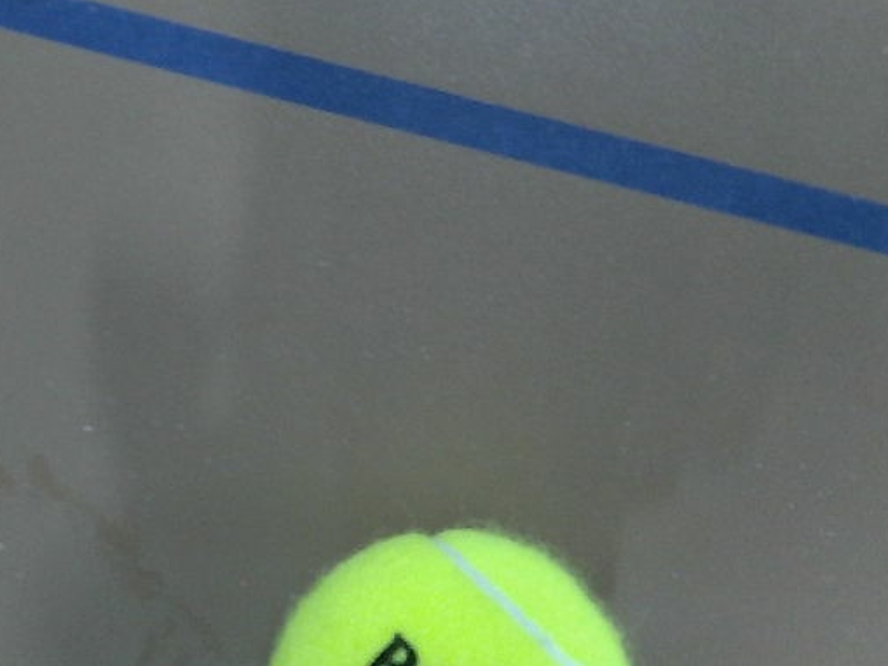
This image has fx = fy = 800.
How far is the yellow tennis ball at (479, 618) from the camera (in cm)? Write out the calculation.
Real size: about 5.6 cm
Edge pixels: (288, 618), (607, 618)
Size in pixels = 607 - 288 = 319 px
Distance = focal length * real size / size in pixels = 800 * 5.6 / 319 = 14.0 cm
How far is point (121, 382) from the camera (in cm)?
17.9
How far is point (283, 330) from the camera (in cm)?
17.7
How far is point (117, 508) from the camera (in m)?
0.18
